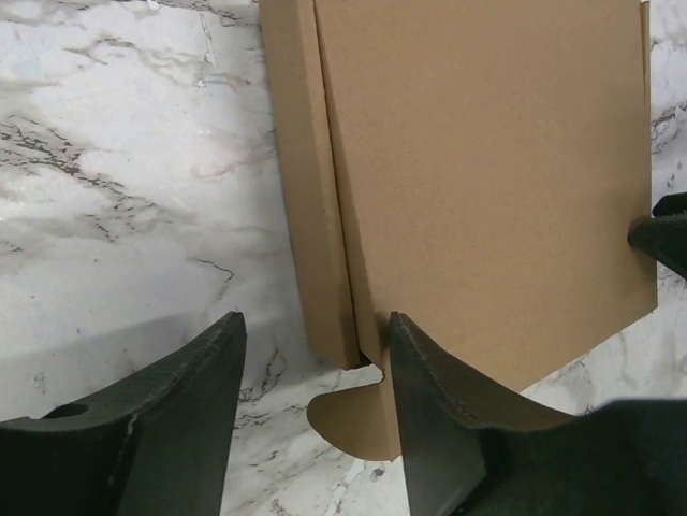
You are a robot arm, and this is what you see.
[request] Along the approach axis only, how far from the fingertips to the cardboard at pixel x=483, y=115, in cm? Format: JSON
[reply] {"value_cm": 7.4}
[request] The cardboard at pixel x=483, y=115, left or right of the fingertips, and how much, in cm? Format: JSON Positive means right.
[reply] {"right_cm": 6.3}
